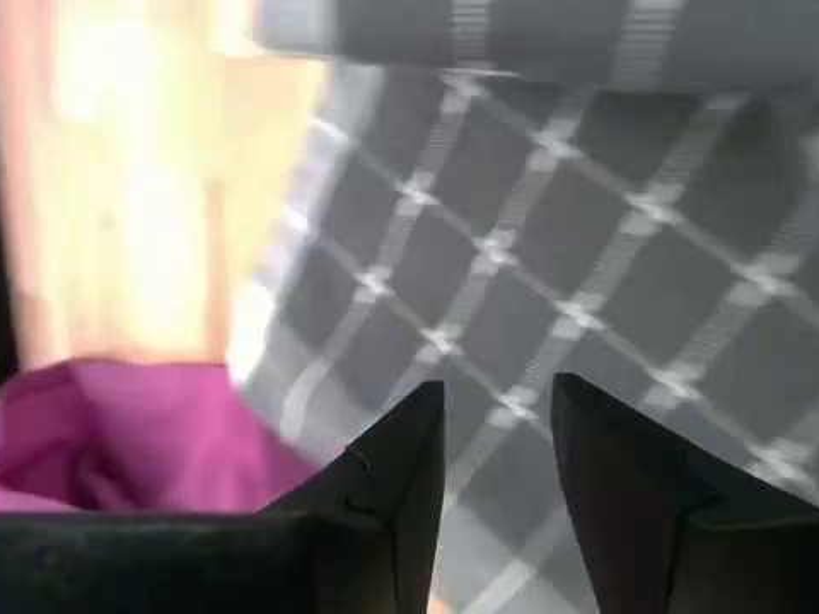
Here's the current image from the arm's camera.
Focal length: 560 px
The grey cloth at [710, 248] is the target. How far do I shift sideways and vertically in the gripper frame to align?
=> 5.8 cm to the right and 2.2 cm up
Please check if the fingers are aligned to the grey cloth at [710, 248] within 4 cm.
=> no
